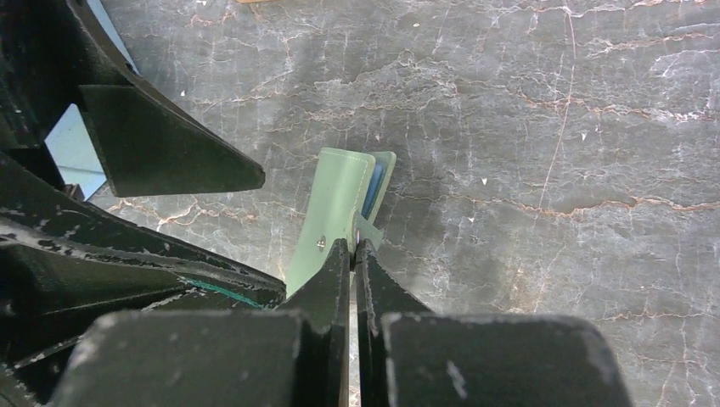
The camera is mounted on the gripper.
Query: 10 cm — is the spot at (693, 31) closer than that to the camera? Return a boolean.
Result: False
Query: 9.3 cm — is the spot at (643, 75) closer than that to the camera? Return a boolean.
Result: False
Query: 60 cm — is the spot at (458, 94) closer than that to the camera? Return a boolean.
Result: True
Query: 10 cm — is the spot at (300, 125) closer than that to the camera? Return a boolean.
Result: False
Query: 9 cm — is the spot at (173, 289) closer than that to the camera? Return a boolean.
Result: False
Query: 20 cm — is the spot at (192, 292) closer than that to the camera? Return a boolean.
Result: True
